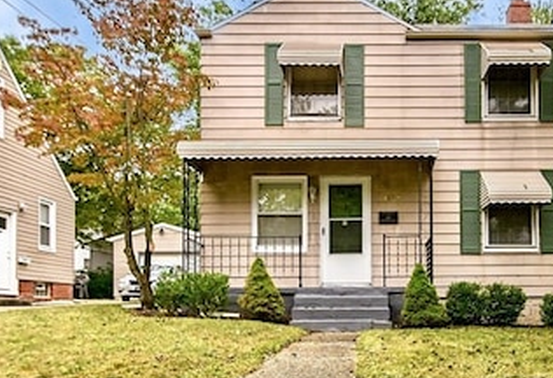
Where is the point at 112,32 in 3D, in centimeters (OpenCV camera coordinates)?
(-249, -244, 989)

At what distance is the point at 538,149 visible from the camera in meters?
10.0

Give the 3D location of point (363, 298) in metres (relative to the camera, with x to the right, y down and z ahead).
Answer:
(1.52, 1.90, 9.46)

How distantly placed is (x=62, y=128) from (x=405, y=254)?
240 inches

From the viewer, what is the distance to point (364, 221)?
1032cm

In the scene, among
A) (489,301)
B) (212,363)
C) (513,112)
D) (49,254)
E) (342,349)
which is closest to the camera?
(212,363)

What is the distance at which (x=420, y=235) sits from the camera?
32.8ft

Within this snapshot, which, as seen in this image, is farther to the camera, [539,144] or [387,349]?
[539,144]

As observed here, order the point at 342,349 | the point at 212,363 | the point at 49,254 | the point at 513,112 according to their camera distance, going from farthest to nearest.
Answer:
the point at 49,254 > the point at 513,112 > the point at 342,349 > the point at 212,363

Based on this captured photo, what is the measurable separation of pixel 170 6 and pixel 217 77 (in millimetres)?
1623

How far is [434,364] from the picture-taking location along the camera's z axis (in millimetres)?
5060

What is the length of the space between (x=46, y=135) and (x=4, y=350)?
5311mm

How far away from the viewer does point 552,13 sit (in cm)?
2025

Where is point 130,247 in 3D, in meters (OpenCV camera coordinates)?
(-2.42, 1.05, 10.18)

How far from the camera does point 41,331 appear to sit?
23.6 feet

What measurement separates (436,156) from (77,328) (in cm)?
625

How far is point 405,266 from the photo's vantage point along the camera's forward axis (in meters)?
10.1

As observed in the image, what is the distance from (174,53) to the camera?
1015cm

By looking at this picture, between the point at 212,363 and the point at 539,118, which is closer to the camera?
the point at 212,363

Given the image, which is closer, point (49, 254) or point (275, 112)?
point (275, 112)

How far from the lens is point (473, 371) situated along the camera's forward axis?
15.5 ft

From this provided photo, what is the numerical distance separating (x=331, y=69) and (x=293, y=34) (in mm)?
977

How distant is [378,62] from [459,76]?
156 cm
